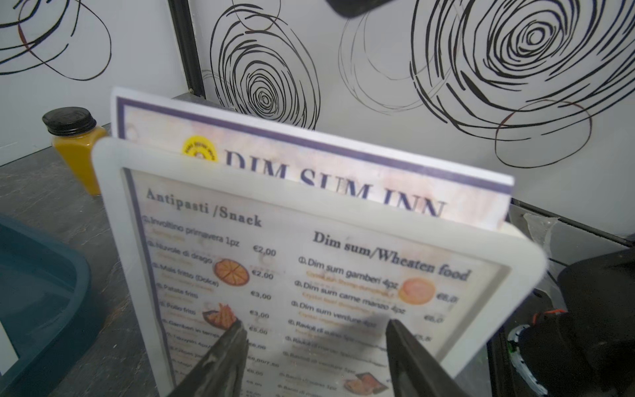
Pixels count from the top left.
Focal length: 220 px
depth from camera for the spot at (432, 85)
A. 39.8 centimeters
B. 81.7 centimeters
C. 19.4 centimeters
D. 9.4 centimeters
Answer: A.
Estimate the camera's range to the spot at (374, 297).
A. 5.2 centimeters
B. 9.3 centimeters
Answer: B.
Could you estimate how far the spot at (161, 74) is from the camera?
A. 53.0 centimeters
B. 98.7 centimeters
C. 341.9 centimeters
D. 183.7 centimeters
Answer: A.
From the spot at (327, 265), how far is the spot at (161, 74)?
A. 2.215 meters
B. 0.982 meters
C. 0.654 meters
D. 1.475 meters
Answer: C.
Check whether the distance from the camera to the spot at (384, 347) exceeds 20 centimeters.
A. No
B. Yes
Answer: A.
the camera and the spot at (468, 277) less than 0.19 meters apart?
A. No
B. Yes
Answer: B.
